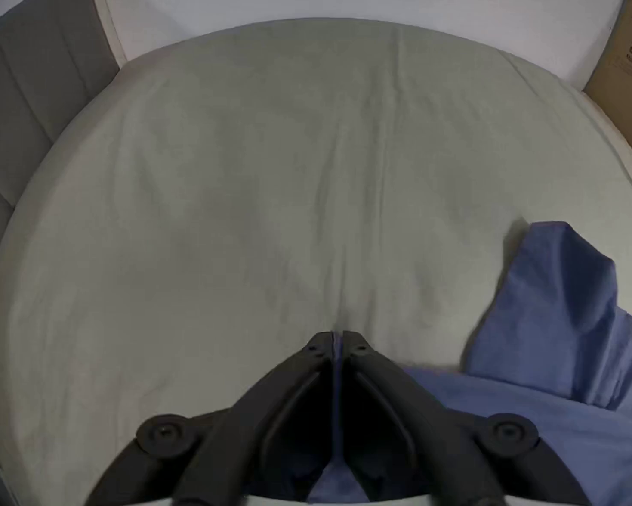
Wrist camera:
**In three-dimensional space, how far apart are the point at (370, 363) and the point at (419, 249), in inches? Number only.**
3.3

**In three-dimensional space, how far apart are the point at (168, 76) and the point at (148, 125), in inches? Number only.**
6.5

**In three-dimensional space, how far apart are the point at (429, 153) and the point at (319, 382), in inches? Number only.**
7.2

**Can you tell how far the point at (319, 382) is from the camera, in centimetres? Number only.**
8.2

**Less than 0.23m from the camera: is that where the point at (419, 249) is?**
yes

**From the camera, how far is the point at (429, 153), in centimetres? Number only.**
17.5

